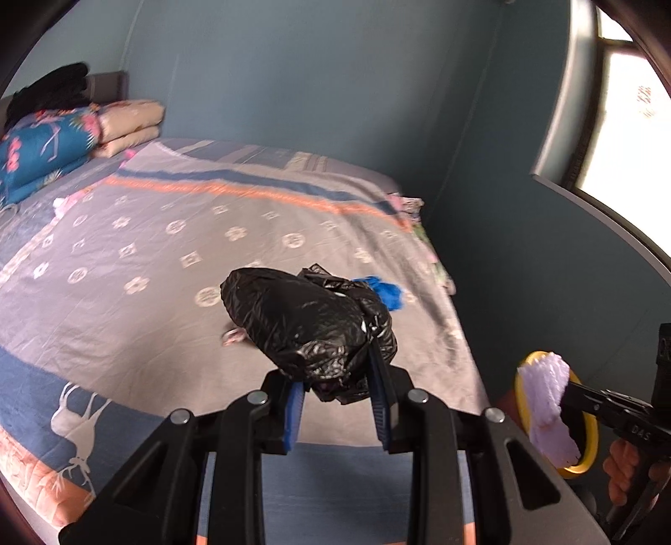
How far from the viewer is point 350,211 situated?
735 mm

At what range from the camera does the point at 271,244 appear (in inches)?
21.14

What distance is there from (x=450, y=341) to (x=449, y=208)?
4.099ft

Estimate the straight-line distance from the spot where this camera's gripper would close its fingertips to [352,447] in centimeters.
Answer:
20.9

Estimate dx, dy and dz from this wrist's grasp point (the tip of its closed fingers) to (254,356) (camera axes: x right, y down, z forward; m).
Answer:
(-0.113, 0.065, 0.208)

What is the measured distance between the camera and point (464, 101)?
119.6 cm

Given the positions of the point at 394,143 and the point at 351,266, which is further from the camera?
the point at 394,143

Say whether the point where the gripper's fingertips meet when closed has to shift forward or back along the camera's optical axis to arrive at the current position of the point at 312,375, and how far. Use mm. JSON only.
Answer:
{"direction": "back", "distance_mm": 50}

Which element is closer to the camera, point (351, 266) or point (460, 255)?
point (351, 266)

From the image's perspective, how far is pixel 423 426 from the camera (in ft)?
0.217

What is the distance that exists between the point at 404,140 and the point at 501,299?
1.157 metres

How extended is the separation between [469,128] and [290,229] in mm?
1460

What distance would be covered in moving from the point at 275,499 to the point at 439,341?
380 millimetres

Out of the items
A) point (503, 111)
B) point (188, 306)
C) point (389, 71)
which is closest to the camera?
point (188, 306)

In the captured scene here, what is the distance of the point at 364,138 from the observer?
1.444 m

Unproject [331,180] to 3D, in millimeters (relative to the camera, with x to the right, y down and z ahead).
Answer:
(-15, -375, 869)

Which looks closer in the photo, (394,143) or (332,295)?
(332,295)

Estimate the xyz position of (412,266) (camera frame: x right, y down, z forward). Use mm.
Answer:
(179, -45, 582)

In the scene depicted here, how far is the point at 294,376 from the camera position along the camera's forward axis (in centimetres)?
8.2

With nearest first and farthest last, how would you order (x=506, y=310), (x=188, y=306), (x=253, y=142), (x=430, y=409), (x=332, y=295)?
(x=430, y=409), (x=332, y=295), (x=188, y=306), (x=506, y=310), (x=253, y=142)

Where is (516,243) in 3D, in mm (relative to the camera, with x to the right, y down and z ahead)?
(697, -161, 809)

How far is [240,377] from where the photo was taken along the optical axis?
306 mm

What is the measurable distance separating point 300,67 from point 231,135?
652mm

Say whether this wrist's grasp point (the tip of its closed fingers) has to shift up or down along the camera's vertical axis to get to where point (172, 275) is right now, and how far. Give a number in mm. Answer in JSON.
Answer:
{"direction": "up", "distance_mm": 52}

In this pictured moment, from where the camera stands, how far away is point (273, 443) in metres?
0.066

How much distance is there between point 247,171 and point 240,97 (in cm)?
105.7

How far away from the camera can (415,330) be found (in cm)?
46.1
